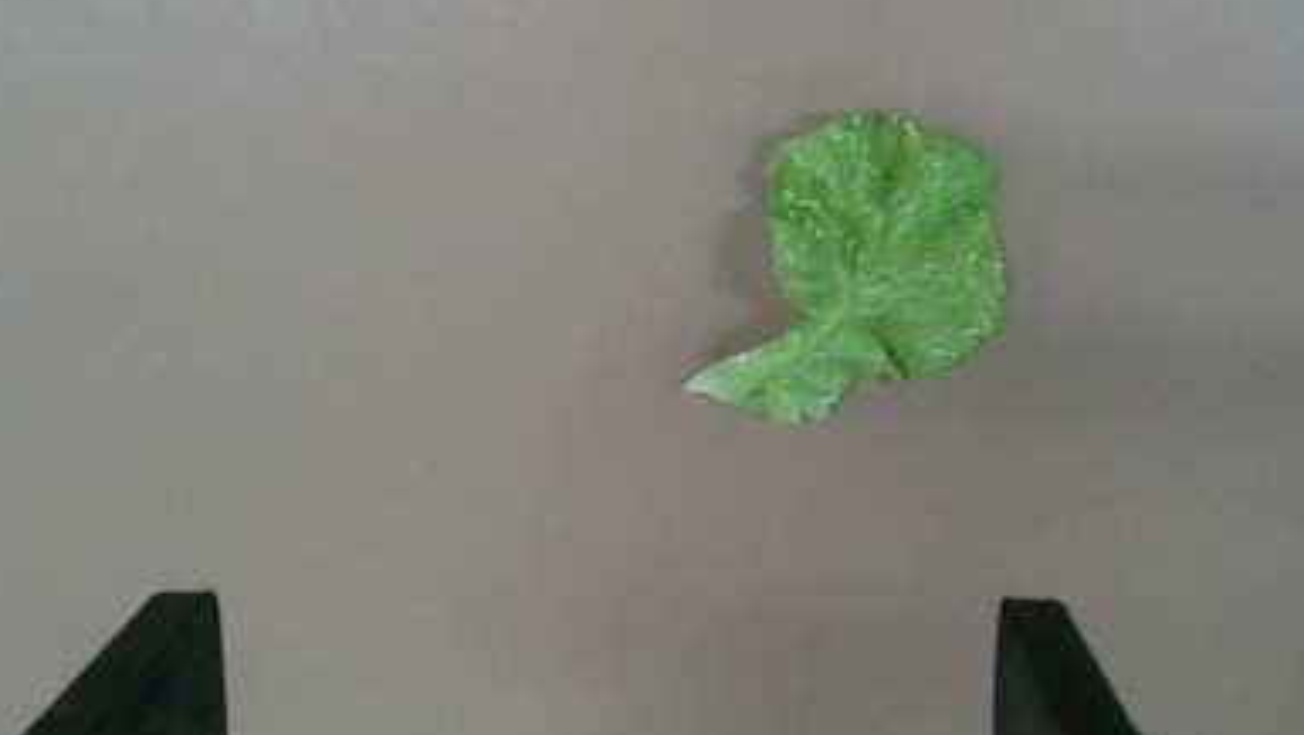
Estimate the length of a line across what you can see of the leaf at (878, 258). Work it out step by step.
True size ≈ 14.2 cm
Opposite edges: (821, 413), (927, 127)
Apparent size = sqrt((927 - 821)^2 + (413 - 127)^2) = 305 px
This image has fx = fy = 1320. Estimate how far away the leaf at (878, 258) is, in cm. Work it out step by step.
Distance = focal length * true size / apparent size = 1320 * 14.2 / 305 = 61.5 cm
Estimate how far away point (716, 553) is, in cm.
63.1
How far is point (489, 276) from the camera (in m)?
0.610
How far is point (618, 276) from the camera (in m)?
0.612
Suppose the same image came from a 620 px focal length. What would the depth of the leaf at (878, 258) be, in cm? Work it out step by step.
Distance = focal length * true size / apparent size = 620 * 14.2 / 305 = 28.9 cm
